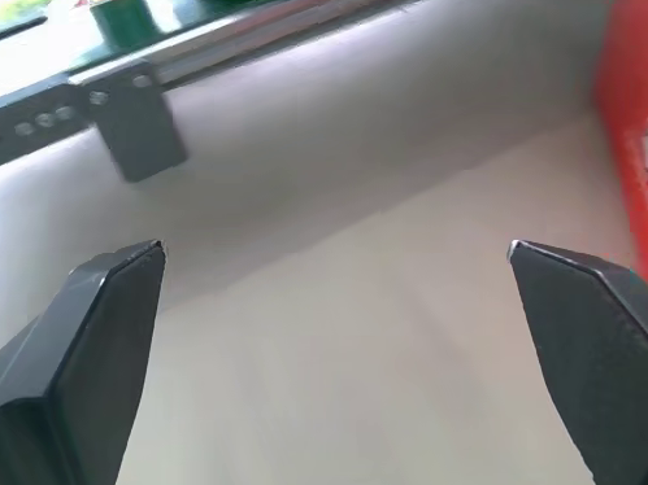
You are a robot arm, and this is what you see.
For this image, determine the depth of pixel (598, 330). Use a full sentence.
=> Pixel (598, 330) sits 7.9 centimeters from the camera.
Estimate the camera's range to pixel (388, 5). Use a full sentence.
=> Relative to the camera, pixel (388, 5) sits at a depth of 29.3 centimeters.
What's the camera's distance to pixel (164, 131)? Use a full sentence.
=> Relative to the camera, pixel (164, 131) sits at a depth of 27.9 centimeters.
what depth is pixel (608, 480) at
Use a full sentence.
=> From the viewpoint of this photo, pixel (608, 480) is 7.7 centimeters away.
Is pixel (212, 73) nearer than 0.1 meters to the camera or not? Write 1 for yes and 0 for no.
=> 0
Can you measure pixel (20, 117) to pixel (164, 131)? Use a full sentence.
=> In the real scene, pixel (20, 117) and pixel (164, 131) are separated by 7.2 centimeters, point to point.
